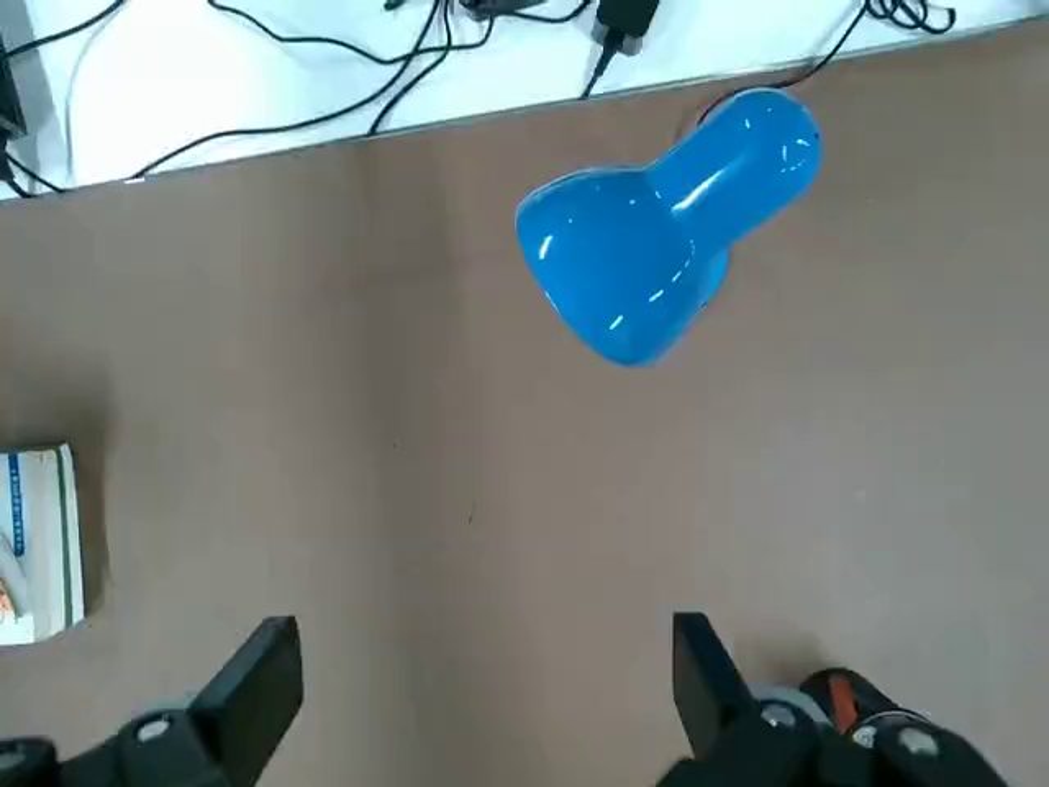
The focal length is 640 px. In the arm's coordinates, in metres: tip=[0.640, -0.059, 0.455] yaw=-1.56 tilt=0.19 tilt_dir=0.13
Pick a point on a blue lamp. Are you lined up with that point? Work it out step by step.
Blue lamp: pixel (664, 246)
Spot straight below the gripper: (530, 488)
Gap right in the picture ~ 0.068 m
Gap up in the picture ~ 0.133 m
Picture right, in the arm's axes = (cos(yaw), sin(yaw)) = (cos(-1.56), sin(-1.56)) = (0.011, -1.000)
Picture up, in the arm's axes = (-sin(yaw), cos(yaw)) = (1.000, 0.011)
Move = gap right * picture right + gap up * picture up = 0.068 * (0.011, -1.000) + 0.133 * (1.000, 0.011) = (0.134, -0.067) m
New position = tip + move = (0.640, -0.059) + (0.134, -0.067) = (0.774, -0.126) m
Distance to move = sqrt(0.134**2 + (-0.067)**2) = 0.150 m
Lined up (within 0.02 m)? 0.150 >= 0.02, so no
